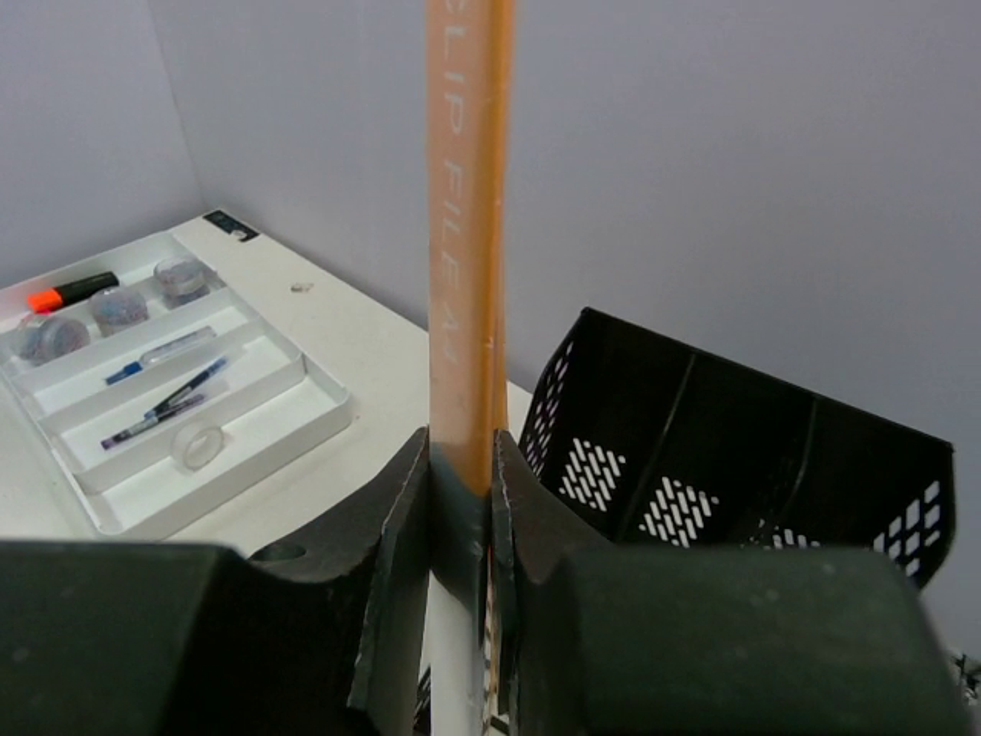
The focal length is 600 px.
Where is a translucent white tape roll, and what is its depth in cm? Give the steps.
Position in the image: (200, 440)
Edge pixels: (181, 464), (211, 425)
Apparent size = sqrt((211 - 181)^2 + (464 - 425)^2) = 49 px
True size: about 5.0 cm
Depth = focal length * true size / apparent size = 600 * 5.0 / 49 = 61.2 cm
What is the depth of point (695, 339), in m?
0.577
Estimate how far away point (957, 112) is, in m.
0.371
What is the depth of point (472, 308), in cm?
10.4
